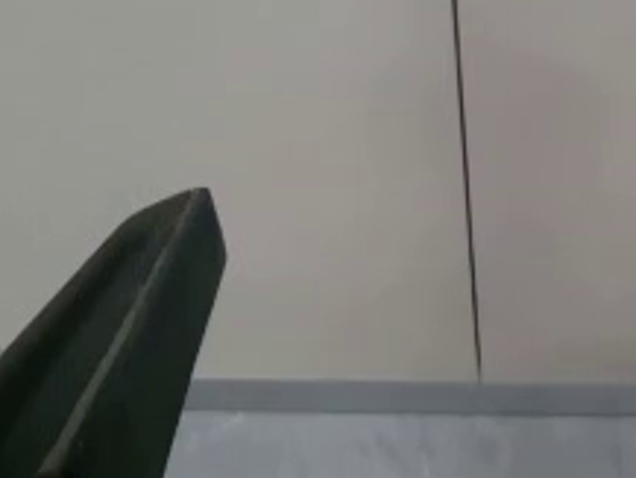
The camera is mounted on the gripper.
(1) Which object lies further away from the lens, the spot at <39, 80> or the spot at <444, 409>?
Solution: The spot at <444, 409>.
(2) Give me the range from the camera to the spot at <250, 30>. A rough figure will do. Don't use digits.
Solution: Six hundred nine millimetres.
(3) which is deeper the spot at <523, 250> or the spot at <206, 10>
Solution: The spot at <523, 250>.
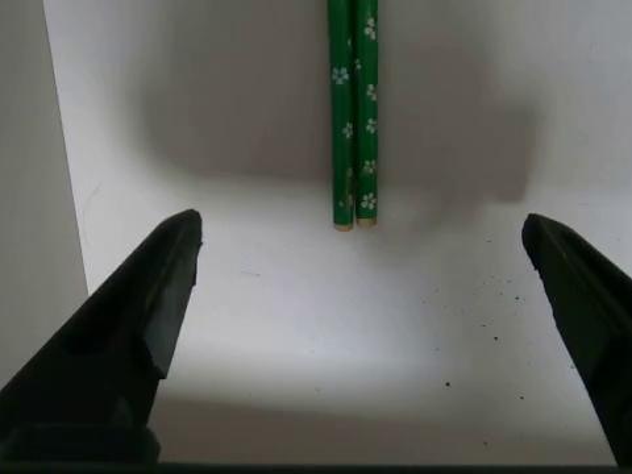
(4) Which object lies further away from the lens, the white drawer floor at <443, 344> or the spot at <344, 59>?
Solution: The white drawer floor at <443, 344>.
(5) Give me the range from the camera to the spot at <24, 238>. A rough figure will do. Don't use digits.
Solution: One hundred thirty-three millimetres.
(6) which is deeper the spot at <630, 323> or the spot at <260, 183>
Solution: The spot at <260, 183>.
